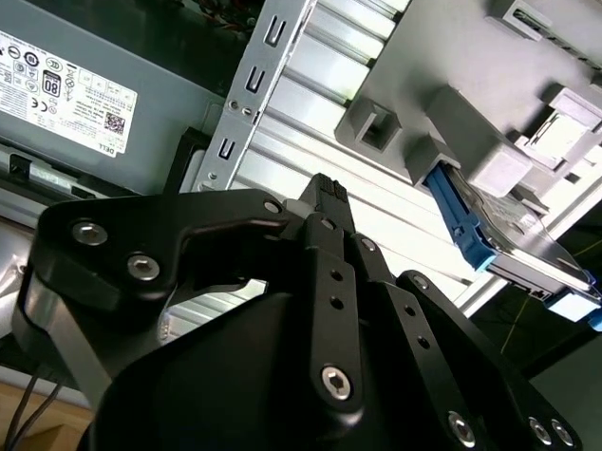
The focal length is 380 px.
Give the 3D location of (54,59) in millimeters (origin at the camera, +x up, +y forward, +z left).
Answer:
(82, 182, 121)

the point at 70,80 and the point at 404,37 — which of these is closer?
the point at 70,80

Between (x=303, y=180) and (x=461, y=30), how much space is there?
0.623 ft

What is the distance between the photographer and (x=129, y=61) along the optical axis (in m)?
0.181

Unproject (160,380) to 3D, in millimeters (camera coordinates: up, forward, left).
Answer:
(-24, 59, 22)

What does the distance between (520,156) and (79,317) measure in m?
0.224

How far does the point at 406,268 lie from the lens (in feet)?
1.457

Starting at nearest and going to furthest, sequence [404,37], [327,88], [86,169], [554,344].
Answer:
[86,169], [404,37], [327,88], [554,344]

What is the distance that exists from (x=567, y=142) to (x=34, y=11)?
1.288 ft

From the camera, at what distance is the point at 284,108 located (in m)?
0.345

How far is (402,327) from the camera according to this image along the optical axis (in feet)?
0.284

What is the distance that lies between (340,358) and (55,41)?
200mm

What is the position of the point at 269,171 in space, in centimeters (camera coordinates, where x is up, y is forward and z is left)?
(5.5, 38.2, 3.2)

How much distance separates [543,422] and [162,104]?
0.196m

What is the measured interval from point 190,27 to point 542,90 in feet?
0.966

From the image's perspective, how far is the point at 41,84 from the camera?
189mm

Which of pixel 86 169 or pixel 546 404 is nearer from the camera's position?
pixel 546 404

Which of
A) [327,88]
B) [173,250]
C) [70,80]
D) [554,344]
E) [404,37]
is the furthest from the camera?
[554,344]

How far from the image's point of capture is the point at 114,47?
178mm

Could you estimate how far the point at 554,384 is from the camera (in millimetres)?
1676

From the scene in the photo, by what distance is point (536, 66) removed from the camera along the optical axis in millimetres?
306

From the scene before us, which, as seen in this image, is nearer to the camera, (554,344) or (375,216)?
(375,216)

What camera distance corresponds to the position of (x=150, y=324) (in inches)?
2.89
